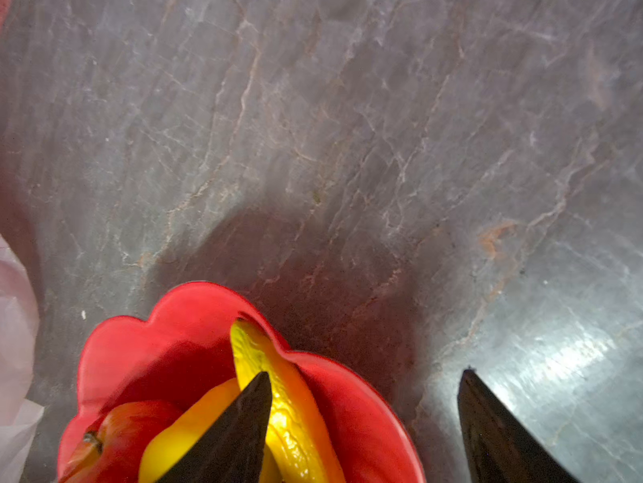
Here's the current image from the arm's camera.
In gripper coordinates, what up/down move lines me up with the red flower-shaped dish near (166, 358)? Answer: Move 58mm down.
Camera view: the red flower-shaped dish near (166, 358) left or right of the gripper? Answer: Going by the photo, left.
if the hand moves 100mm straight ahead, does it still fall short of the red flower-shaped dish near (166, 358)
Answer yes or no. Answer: no
